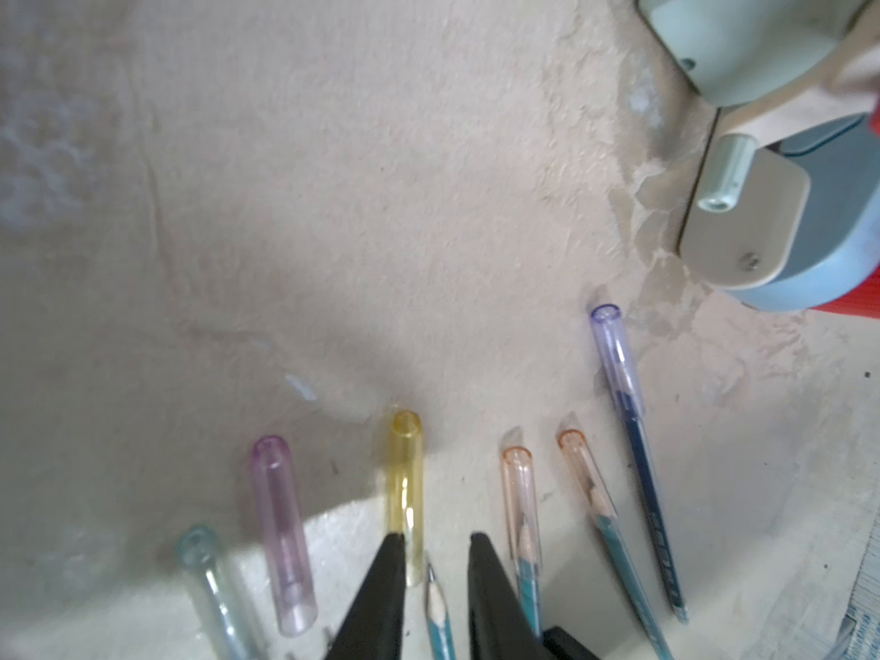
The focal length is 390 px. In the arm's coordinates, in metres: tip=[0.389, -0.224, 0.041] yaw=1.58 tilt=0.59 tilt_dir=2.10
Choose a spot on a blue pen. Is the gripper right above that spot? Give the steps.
Blue pen: pixel (606, 322)
Spot straight below the gripper: (408, 510)
Error right in the image ≈ 0.069 m
Error up in the image ≈ 0.046 m
Image right, in the arm's axes = (cos(yaw), sin(yaw)) = (cos(1.58), sin(1.58)) = (-0.009, 1.000)
Image up, in the arm's axes = (-sin(yaw), cos(yaw)) = (-1.000, -0.009)
Move = error right * image right + error up * image up = 0.069 * (-0.009, 1.000) + 0.046 * (-1.000, -0.009) = (-0.047, 0.069) m
New position = tip + move = (0.389, -0.224) + (-0.047, 0.069) = (0.342, -0.155) m
Distance to move = sqrt((-0.047)^2 + 0.069^2) = 0.083 m
Lined up (within 0.02 m)? 0.083 >= 0.02, so no
